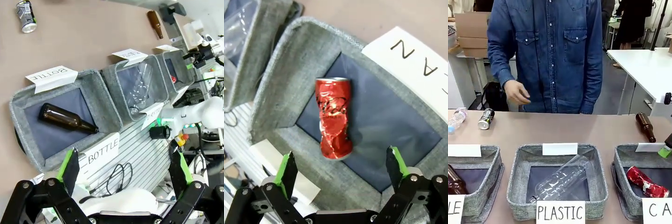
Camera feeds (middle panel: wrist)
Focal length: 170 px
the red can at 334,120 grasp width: 0.04 metres
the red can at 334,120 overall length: 0.12 metres
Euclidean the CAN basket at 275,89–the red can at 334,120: 0.10 metres
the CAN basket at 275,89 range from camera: 0.25 metres
